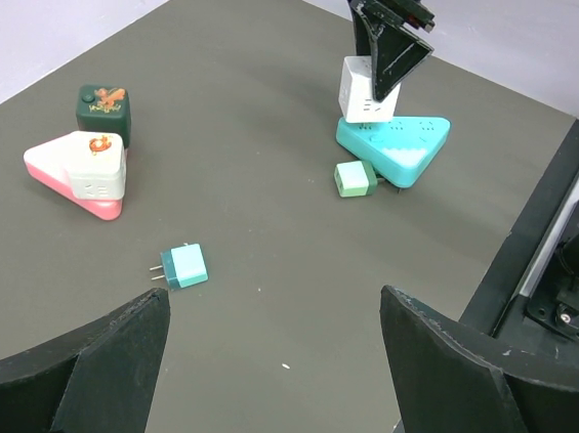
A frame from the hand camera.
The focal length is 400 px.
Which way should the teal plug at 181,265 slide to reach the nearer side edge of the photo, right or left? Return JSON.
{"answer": "left"}
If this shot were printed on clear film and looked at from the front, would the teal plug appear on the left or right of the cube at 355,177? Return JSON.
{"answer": "left"}
